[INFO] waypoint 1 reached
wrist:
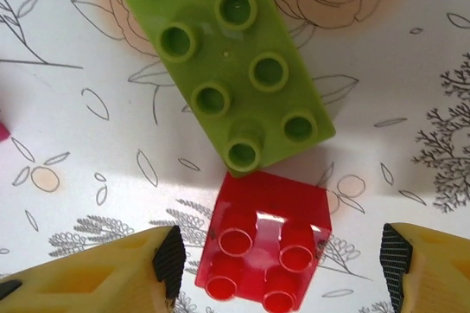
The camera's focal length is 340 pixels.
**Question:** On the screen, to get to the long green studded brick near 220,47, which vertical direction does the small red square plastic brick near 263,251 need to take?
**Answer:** up

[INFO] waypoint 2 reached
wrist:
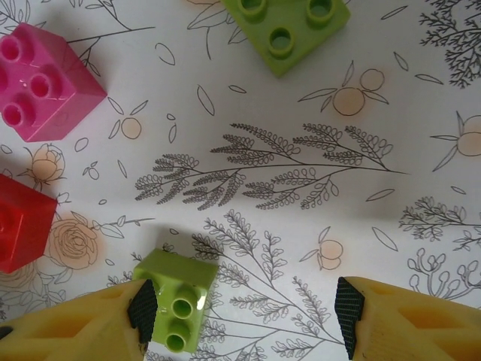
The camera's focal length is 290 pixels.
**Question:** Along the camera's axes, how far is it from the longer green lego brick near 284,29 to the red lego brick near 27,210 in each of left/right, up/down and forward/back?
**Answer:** left: 0.105m, down: 0.064m, forward: 0.025m

